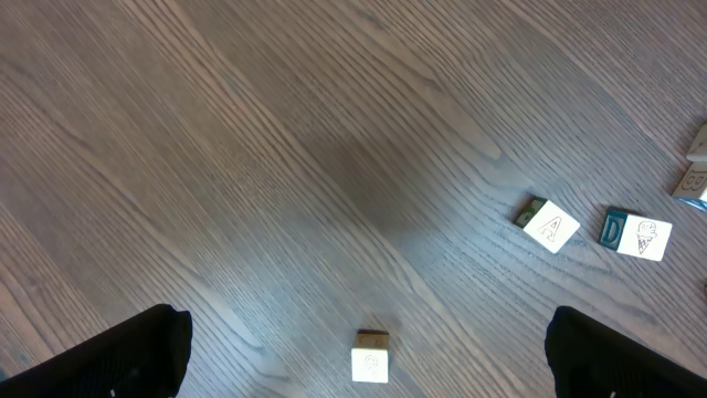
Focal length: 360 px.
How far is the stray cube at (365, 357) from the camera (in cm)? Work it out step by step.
Physical size ≈ 3.0 cm
Endpoints: (351, 357), (387, 357)
Size in pixels = 387 − 351 = 36 px
Distance = focal length × physical size ÷ size in pixels = 360 × 3.0 ÷ 36 = 30.0 cm
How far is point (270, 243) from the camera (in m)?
0.336
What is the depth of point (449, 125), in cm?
30.1
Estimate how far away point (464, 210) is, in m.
0.306
